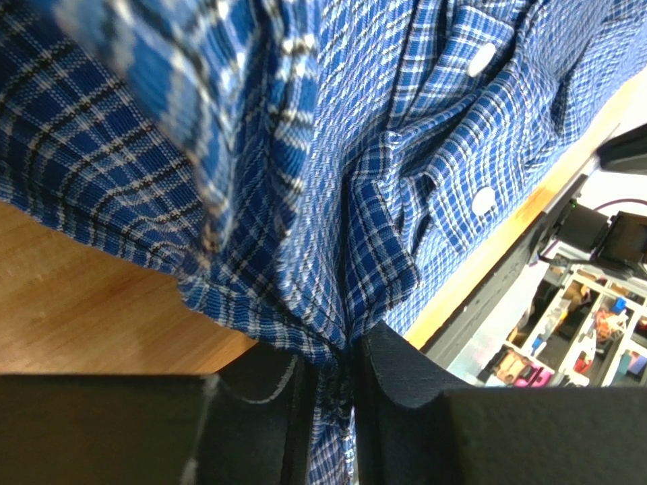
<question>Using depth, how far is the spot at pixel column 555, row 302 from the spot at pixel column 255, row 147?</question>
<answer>It comes to 4.942 m.</answer>
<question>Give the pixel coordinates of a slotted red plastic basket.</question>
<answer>This image doesn't seem to have a slotted red plastic basket in it.</answer>
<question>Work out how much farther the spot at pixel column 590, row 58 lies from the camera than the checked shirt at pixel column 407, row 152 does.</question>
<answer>Something like 0.102 m.</answer>
